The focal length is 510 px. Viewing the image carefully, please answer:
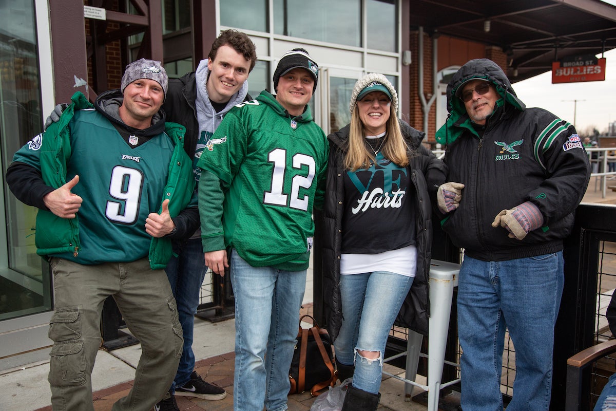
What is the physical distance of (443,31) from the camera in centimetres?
1382

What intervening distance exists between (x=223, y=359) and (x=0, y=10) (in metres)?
3.06

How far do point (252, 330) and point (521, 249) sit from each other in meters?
1.34

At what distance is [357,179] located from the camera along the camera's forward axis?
2.62 metres

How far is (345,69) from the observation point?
30.8 feet

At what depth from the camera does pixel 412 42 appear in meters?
13.4

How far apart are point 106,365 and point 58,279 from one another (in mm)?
1621

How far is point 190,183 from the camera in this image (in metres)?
2.69

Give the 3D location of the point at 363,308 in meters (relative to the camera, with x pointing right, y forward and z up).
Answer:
(0.29, 2.72, -0.55)

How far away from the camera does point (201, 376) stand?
3580 mm

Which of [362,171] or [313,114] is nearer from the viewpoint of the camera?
[362,171]

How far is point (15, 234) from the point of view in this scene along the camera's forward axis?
13.3 ft

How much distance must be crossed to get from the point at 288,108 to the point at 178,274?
3.99 ft

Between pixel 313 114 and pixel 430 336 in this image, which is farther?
pixel 313 114

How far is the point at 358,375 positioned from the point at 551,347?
3.08ft

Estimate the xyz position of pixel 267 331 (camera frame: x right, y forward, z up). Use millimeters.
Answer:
(-199, 2531, -620)

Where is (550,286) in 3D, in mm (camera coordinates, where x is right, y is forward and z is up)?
(1136, 2404, -382)

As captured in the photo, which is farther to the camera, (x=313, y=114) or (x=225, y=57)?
(x=313, y=114)

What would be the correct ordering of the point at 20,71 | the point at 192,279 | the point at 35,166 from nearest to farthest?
the point at 35,166
the point at 192,279
the point at 20,71

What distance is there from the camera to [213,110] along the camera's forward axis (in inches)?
113

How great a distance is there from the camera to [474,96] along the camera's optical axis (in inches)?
99.3

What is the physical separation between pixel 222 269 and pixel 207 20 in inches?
202

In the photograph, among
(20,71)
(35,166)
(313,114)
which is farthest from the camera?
(313,114)
